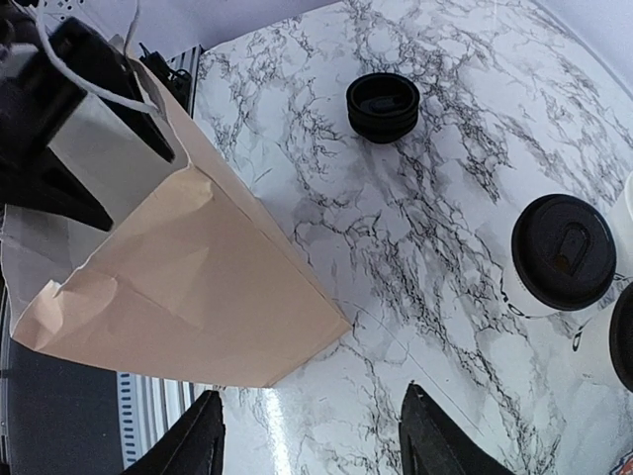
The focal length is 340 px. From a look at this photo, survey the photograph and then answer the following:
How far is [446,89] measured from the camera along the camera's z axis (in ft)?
1.397

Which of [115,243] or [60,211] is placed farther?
[60,211]

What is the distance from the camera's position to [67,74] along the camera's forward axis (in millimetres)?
126

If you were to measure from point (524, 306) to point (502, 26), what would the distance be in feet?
1.589

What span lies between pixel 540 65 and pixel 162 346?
59.1cm

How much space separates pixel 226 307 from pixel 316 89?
41.6 cm

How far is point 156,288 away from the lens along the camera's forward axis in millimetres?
139

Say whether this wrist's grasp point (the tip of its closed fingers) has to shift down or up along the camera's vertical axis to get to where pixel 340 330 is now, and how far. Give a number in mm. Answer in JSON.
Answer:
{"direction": "down", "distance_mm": 38}

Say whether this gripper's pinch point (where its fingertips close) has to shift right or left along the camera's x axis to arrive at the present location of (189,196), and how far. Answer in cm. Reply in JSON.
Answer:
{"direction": "left", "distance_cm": 4.5}

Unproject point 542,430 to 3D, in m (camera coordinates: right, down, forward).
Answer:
(0.220, 0.184, 0.231)

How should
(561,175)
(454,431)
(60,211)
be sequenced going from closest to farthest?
(454,431)
(60,211)
(561,175)

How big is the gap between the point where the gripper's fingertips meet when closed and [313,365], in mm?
247

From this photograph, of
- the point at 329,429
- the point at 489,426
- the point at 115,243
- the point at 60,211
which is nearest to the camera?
the point at 115,243

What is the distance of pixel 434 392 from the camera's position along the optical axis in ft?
0.926

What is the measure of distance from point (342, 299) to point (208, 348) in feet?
0.593

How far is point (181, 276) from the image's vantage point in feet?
0.473

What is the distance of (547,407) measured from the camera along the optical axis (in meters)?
0.239

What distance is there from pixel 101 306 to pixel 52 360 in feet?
1.632

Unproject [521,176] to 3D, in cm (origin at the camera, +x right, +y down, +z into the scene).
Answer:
(24.9, -6.8, 34.2)

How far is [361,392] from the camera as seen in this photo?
0.303 metres

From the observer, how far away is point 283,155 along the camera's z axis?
45.5 centimetres

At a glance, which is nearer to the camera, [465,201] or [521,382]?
[521,382]

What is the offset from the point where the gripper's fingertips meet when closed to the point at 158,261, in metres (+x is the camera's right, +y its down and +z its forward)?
(-0.062, -0.041, 0.037)

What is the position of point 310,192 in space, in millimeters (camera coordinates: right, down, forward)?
(2, -52, 416)

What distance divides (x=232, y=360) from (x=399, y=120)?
1.001 feet

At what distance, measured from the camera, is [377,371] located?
307 mm

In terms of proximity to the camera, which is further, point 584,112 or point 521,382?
point 584,112
